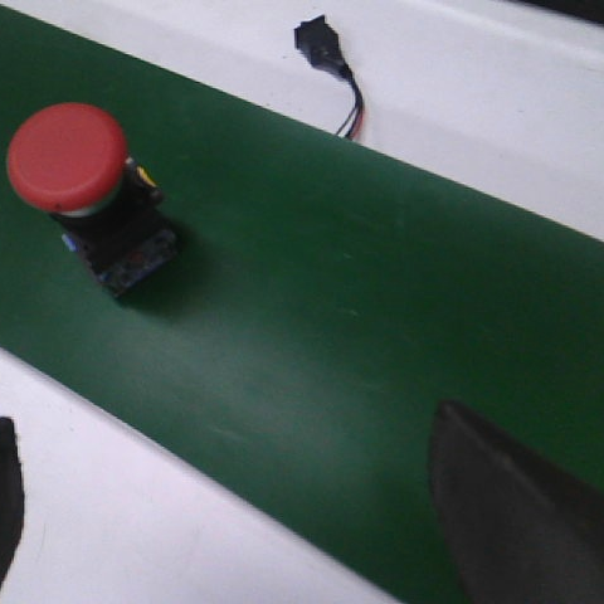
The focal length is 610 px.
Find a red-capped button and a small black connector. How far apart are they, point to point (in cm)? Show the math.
Red-capped button: pixel (67, 154), depth ≈ 18.3 cm
Small black connector: pixel (316, 38), depth ≈ 35.7 cm
Difference in the image plane ≈ 14.4 cm
Depth difference = 35.7 − 18.3 = 17.4 cm
Straight-line distance = √(difference in the image plane² + depth difference²) = √(14.4² + 17.4²) = 22.6 cm
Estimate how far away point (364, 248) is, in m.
0.244
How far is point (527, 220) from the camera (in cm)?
23.8
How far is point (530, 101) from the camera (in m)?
0.335
